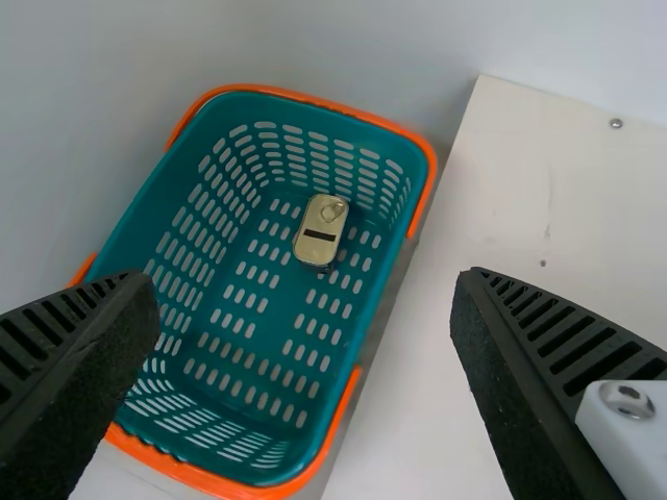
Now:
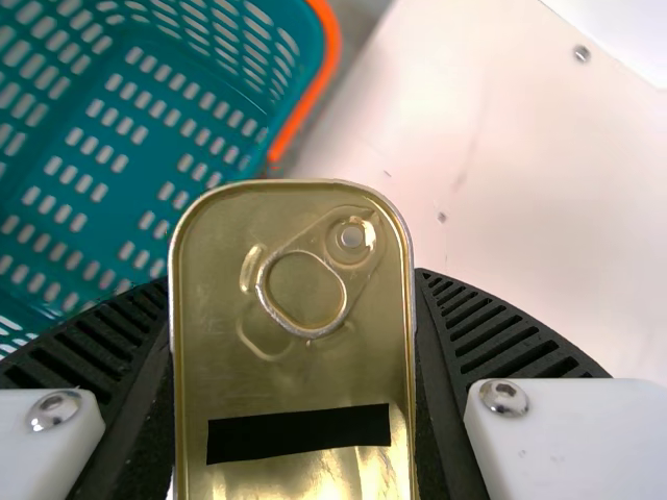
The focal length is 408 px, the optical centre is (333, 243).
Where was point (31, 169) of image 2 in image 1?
[215, 296]
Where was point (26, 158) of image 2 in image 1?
[213, 288]
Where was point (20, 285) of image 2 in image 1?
[212, 385]
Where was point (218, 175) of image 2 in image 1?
[348, 277]
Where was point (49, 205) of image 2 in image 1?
[228, 321]
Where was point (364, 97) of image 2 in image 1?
[456, 190]
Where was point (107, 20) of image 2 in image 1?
[259, 184]
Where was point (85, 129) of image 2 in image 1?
[248, 261]
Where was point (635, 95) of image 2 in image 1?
out of view
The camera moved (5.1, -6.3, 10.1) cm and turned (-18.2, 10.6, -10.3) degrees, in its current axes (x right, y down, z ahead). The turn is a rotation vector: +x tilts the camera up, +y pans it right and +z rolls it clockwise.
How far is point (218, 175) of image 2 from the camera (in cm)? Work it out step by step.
Same point in image 1: (348, 277)
Lens distortion: small
Without the rotation = (348, 277) rotated by (18.2, -10.6, 10.3) degrees = (277, 141)
Shift in x = 277 - 218 = 59 px
Pixels from centre = 277 - 333 = -56 px
Depth = (focal length * move right - pixels from centre * move ahead) / shift = (408 * 5.1 - (-56) * 10.1) / 59 = (2080.8 - (-565.6)) / 59 = 2646.4 / 59 = 44.9 cm
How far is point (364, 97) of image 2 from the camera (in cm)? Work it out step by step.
Same point in image 1: (456, 190)
Lens distortion: small
Without the rotation = (456, 190) rotated by (18.2, -10.6, 10.3) degrees = (404, 72)
Shift in x = 404 - 364 = 40 px
Pixels from centre = 404 - 333 = 71 px
Depth = (focal length * move right - pixels from centre * move ahead) / shift = (408 * 5.1 - 71 * 10.1) / 40 = (2080.8 - 717.1) / 40 = 1363.7 / 40 = 34.1 cm
